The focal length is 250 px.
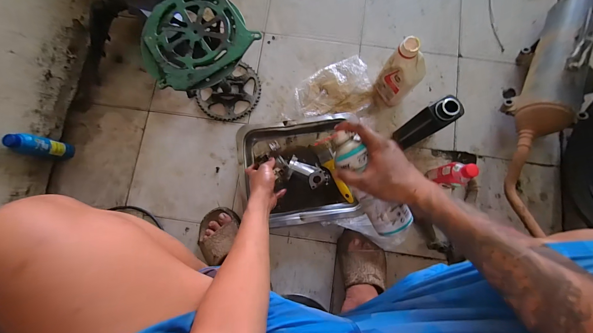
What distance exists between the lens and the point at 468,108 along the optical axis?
2.419 ft

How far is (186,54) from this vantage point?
1.657ft

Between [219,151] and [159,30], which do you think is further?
[219,151]

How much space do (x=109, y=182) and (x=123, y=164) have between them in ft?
0.20

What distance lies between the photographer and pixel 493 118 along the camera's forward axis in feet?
2.42

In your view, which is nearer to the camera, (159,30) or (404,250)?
(159,30)

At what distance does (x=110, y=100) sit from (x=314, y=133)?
2.065ft

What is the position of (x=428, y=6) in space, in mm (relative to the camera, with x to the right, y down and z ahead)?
(424, -518, 818)

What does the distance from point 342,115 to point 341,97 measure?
8.4 centimetres

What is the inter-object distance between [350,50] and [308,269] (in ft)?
2.14

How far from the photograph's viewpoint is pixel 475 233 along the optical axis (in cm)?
29.2

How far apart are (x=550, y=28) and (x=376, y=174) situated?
831 mm

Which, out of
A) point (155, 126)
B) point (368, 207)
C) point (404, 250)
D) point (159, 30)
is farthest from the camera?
point (155, 126)

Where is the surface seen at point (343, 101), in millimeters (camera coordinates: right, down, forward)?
(139, -190, 745)

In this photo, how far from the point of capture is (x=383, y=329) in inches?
13.08

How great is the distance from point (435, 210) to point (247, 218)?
29.5cm

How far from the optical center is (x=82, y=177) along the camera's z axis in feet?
2.33

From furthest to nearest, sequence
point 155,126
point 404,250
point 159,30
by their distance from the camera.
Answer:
point 155,126 → point 404,250 → point 159,30

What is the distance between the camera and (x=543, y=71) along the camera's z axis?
0.65m

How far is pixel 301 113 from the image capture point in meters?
0.72

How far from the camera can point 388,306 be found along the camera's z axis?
14.60 inches

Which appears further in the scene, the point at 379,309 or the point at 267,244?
the point at 267,244

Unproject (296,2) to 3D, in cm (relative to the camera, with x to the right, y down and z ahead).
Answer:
(-0.1, -53.2, 82.2)
